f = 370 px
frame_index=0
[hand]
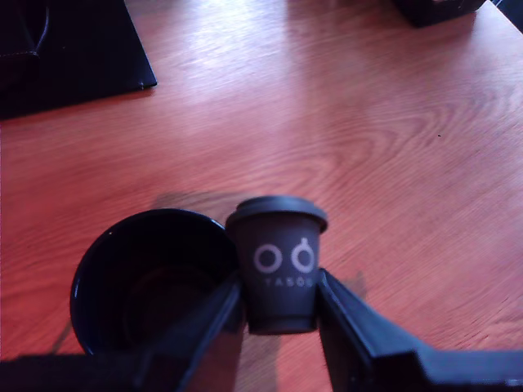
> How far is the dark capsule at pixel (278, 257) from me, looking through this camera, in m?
0.110 meters
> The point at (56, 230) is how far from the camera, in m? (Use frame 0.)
0.277 meters
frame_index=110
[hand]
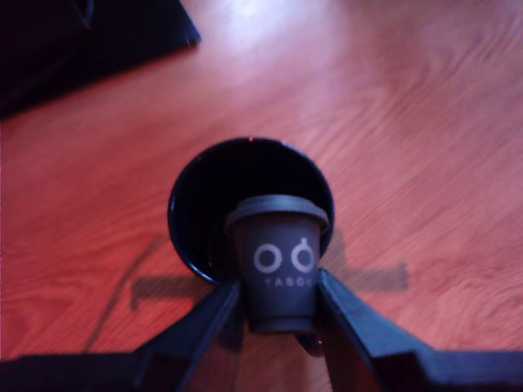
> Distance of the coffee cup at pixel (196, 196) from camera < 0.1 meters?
no
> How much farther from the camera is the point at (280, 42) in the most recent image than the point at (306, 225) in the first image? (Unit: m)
0.240 meters
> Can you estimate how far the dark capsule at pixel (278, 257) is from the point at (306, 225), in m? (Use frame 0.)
0.014 meters
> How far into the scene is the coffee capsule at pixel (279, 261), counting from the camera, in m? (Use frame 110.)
0.109 meters
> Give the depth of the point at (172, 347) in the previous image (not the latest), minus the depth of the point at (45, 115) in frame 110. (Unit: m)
-0.240 meters
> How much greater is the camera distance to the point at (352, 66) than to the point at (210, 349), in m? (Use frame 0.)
0.316 meters
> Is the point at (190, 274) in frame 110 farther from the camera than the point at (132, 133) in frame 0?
no
